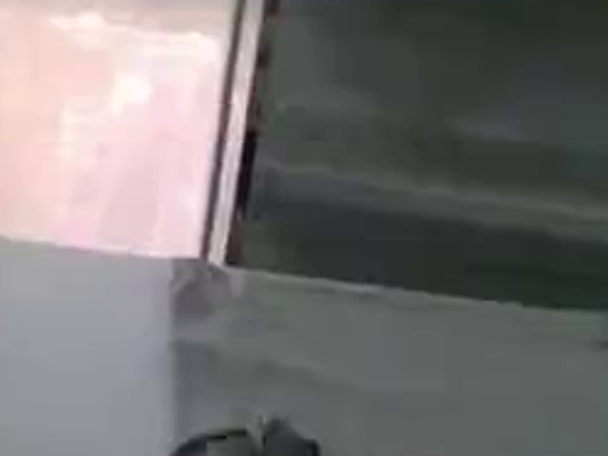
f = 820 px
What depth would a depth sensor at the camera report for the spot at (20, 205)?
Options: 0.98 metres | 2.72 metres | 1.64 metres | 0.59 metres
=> 1.64 metres
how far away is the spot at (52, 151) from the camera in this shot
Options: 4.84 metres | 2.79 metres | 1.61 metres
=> 1.61 metres
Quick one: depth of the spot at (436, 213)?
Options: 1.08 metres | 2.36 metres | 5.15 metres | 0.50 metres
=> 1.08 metres
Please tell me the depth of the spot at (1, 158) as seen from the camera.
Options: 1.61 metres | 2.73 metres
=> 1.61 metres
